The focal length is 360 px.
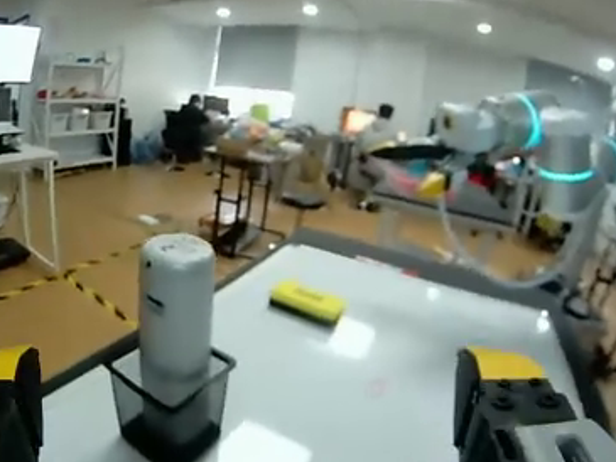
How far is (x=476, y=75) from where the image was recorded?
4.096m

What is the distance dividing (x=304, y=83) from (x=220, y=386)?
16.608 ft

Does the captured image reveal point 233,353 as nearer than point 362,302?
Yes

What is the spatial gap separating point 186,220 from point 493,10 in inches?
151.53

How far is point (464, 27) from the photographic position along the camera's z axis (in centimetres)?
367.3

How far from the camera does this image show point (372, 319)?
55.1 cm

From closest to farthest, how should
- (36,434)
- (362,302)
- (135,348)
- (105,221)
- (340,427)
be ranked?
(36,434), (340,427), (135,348), (362,302), (105,221)

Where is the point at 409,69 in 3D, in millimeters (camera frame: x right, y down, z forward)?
(1434, -2119, 4359)

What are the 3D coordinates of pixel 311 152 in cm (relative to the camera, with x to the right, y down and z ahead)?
(4.5, -83.5, 377.1)

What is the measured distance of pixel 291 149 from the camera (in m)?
2.562

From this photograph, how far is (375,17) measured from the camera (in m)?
4.023

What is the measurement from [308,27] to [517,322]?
16.589 ft

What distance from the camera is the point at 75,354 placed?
124.0 cm

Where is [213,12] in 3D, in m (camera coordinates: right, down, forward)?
(-1.293, -3.190, 4.388)

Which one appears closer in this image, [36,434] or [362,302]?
[36,434]

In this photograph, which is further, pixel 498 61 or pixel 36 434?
pixel 498 61

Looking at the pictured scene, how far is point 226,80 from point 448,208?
4626 mm

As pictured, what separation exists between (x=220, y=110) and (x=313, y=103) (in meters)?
1.484

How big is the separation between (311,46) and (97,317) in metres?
4.520

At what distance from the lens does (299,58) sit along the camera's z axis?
4726 mm

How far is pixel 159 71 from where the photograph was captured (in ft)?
15.483

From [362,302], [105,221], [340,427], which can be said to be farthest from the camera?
[105,221]

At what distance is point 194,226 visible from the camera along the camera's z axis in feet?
9.587
